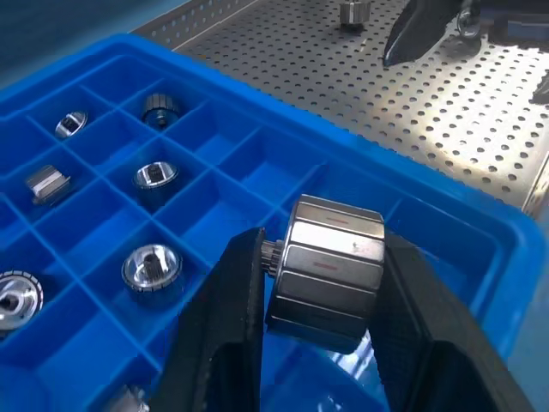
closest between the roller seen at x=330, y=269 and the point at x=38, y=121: The roller seen at x=330, y=269.
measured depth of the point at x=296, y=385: 165 mm.
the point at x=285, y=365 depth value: 164 mm.
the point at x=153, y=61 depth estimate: 286 mm.
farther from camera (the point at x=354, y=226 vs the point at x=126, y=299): The point at x=126, y=299.
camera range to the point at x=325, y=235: 79 mm.
